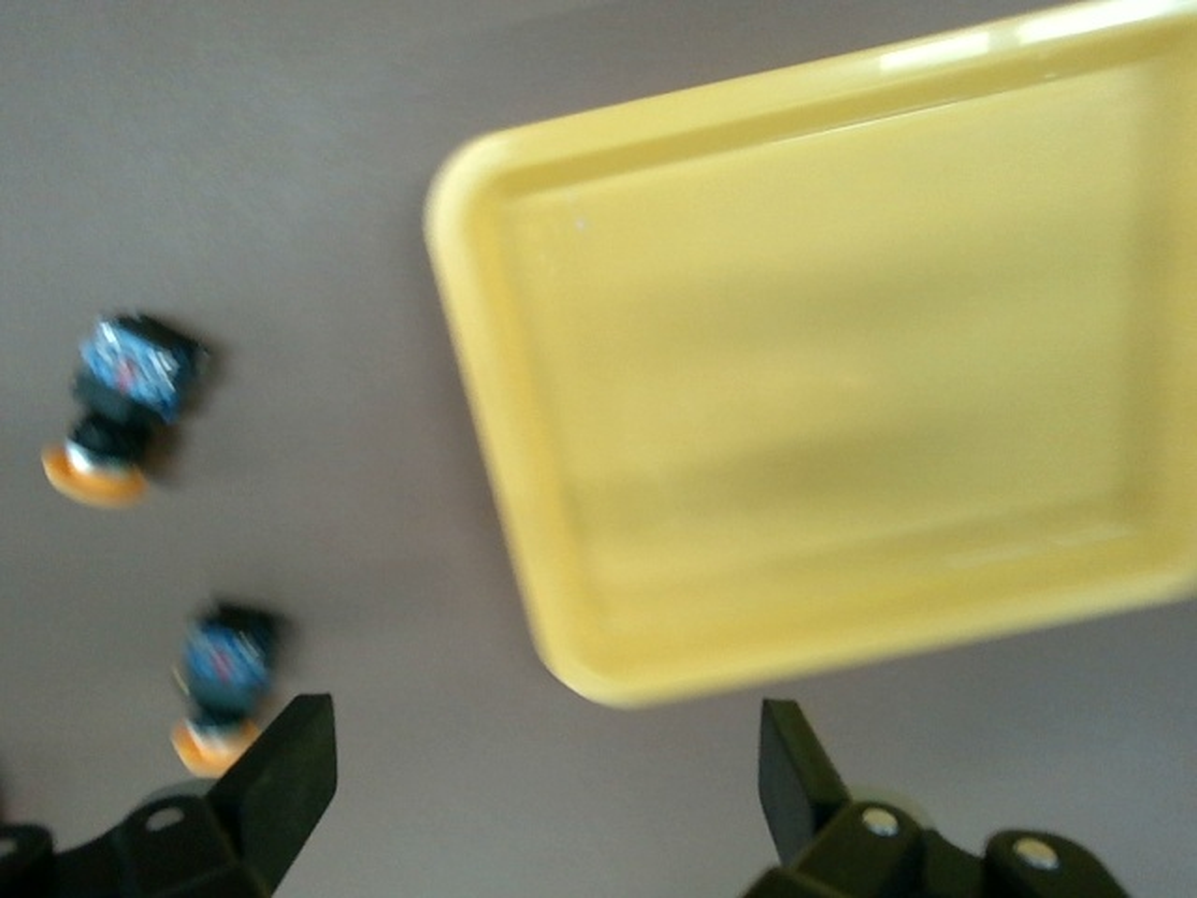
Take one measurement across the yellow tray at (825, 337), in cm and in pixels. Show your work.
Actual span ≈ 26.4 cm
Opposite edges: (800, 65), (920, 648)
Span in the image = sqrt((920 - 800)^2 + (648 - 65)^2) = 595 px
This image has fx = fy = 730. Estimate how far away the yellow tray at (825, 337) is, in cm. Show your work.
Distance from the camera = focal length * actual span / span in the image = 730 * 26.4 / 595 = 32.4 cm
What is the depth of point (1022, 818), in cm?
42.0
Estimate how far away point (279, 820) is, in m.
0.123
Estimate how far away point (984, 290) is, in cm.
32.3
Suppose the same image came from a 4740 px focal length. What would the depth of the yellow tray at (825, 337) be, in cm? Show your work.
Distance from the camera = focal length * actual span / span in the image = 4740 * 26.4 / 595 = 210.3 cm
